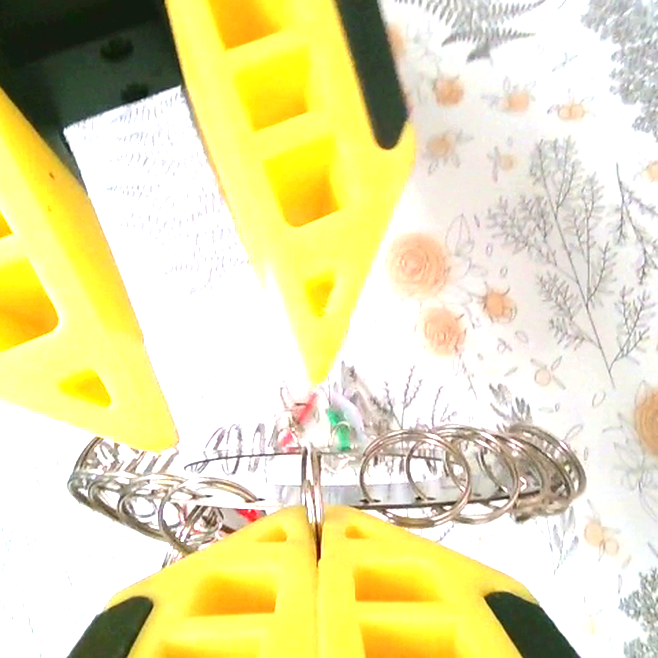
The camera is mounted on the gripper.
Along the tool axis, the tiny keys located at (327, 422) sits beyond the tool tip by 18.2 cm.
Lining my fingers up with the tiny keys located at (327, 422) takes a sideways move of 1.0 cm right.
